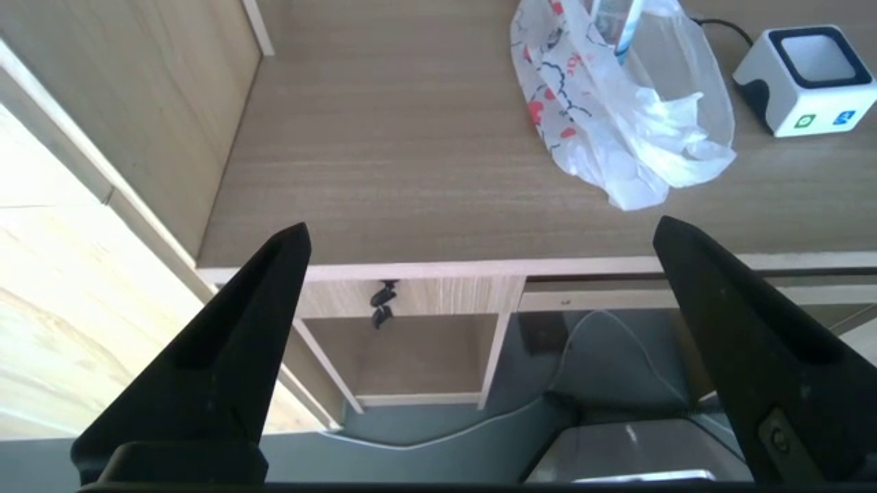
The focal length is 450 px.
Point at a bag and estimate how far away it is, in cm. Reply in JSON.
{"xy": [635, 121], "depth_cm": 36.7}
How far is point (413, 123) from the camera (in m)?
0.514
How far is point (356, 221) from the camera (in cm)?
43.8
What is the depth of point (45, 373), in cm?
58.9
